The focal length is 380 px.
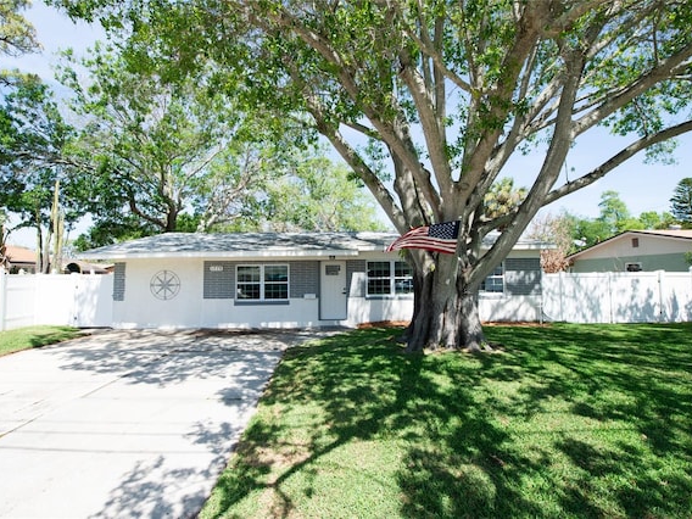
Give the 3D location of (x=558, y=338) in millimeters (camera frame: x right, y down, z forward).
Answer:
(5333, 1968, 9608)

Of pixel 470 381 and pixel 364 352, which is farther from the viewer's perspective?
pixel 364 352

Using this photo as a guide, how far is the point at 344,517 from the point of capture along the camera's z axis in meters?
3.01

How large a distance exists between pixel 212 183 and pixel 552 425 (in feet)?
72.3

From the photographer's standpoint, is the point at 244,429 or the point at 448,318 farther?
the point at 448,318

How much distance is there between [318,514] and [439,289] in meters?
5.64

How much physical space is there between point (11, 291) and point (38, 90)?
11.1m

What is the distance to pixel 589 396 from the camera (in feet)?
16.8

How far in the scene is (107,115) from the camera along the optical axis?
1861 cm

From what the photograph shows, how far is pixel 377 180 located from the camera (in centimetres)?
855

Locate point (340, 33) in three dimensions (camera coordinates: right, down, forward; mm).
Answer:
(-89, -3808, 6449)

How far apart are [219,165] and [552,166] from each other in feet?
61.1

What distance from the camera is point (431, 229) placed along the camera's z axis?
7.52 meters

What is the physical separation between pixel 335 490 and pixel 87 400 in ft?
15.0

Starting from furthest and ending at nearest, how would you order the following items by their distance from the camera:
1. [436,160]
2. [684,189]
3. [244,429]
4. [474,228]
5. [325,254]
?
[684,189], [325,254], [474,228], [436,160], [244,429]

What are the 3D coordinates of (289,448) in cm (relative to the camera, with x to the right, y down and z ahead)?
(-61, 205, 414)

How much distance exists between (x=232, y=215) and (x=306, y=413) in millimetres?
22080

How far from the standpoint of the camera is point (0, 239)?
15011 millimetres

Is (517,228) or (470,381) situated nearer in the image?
(470,381)

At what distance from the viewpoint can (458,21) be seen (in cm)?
794

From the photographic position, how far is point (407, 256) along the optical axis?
9.16m

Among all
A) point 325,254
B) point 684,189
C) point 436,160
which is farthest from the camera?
point 684,189

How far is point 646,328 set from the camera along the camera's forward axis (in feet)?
38.0
